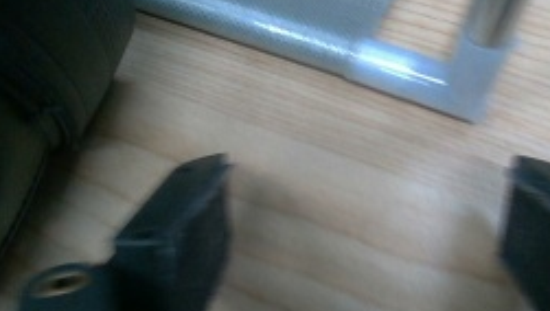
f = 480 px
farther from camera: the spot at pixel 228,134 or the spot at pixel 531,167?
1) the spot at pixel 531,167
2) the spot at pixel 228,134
2) the spot at pixel 228,134
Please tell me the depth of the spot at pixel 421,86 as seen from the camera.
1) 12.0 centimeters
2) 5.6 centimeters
1) 12.0 centimeters
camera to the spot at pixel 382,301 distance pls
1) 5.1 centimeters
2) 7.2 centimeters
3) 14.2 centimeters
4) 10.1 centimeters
4) 10.1 centimeters
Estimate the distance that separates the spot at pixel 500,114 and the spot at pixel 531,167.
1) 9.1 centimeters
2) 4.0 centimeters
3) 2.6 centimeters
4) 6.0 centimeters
2) 4.0 centimeters
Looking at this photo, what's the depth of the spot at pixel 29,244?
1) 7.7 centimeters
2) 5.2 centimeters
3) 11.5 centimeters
3) 11.5 centimeters
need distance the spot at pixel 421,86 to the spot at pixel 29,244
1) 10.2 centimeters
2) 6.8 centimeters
1) 10.2 centimeters
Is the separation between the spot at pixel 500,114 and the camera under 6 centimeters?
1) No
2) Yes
1) No
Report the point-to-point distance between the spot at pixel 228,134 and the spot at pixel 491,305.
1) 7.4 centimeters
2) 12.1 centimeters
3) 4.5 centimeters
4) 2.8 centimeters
1) 7.4 centimeters
